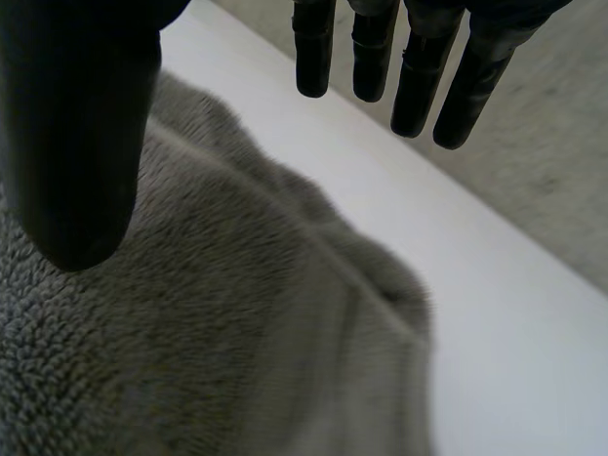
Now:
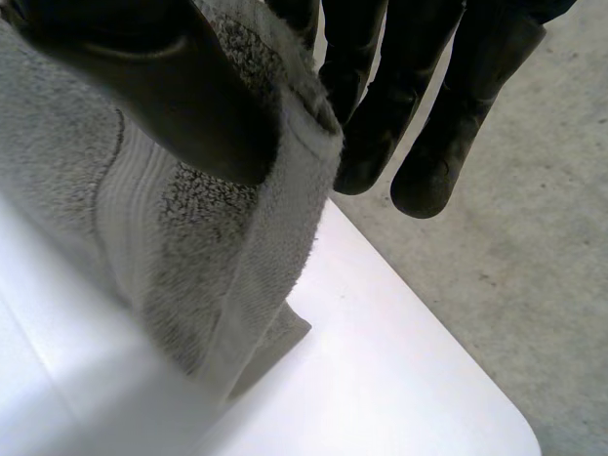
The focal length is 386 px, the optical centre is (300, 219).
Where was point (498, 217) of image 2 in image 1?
out of view
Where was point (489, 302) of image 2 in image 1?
out of view
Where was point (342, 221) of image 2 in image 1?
[493, 217]
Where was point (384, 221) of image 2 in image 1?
[550, 210]
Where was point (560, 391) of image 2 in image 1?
out of view
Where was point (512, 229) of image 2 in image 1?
out of view
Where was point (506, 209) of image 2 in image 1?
out of view
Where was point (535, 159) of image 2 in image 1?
out of view
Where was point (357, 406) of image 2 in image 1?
out of view
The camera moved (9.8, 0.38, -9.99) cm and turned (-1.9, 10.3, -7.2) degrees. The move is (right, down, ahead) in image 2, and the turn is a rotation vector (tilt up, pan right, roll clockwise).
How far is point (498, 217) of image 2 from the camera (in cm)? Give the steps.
Same point in image 1: out of view, so can't triangulate
Depth ≈ 59.3 cm
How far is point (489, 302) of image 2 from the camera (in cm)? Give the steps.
Same point in image 1: out of view, so can't triangulate
Depth ≈ 61.9 cm
